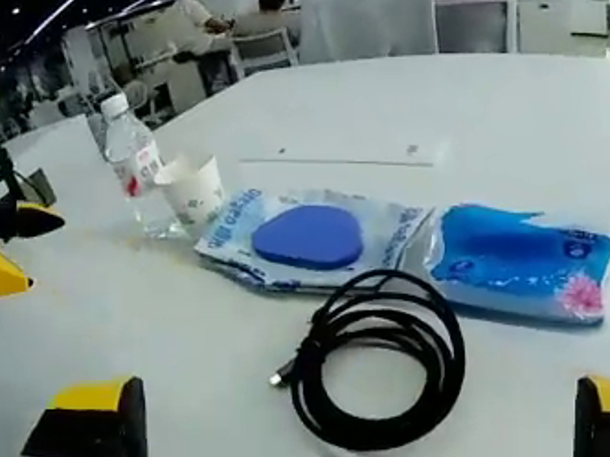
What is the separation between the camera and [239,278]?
37.0 centimetres

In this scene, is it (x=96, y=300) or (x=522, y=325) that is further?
(x=96, y=300)

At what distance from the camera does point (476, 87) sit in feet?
2.165

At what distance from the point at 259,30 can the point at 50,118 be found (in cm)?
215.0

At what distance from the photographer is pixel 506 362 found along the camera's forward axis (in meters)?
0.223

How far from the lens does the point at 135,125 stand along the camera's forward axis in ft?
1.349

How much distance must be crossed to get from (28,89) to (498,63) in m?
5.594

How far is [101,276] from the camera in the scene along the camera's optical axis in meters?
0.437

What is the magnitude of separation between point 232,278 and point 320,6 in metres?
1.138

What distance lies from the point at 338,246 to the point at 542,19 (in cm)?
293.3

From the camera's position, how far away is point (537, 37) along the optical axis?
225.8 centimetres

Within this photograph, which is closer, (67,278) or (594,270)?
(594,270)

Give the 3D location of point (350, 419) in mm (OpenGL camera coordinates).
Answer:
(25, -118, -217)

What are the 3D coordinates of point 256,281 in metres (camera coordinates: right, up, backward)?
(-0.044, -0.048, -0.347)

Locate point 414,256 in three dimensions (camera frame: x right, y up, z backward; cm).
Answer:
(9.2, -2.4, -31.8)

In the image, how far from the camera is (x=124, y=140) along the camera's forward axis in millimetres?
405

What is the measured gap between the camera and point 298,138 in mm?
629

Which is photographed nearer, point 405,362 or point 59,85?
point 405,362

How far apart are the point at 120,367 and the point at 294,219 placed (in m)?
0.226

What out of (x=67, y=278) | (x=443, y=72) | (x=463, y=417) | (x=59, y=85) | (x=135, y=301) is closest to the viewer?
(x=463, y=417)

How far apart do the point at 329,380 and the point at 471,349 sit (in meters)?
0.100

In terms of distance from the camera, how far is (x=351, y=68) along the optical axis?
97.9 cm

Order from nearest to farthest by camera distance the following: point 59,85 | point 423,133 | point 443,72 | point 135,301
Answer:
point 135,301
point 423,133
point 443,72
point 59,85
